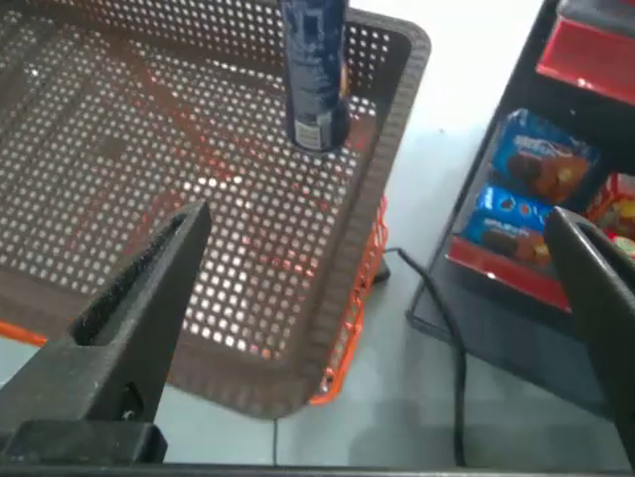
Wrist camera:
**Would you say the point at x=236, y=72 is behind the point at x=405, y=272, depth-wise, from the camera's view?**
No.

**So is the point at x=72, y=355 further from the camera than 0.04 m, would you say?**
Yes.

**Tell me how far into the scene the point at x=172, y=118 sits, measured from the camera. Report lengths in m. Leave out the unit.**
0.423

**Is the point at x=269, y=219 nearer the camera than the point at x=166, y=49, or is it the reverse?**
point at x=269, y=219

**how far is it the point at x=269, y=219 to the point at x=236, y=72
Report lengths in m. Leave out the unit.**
0.170

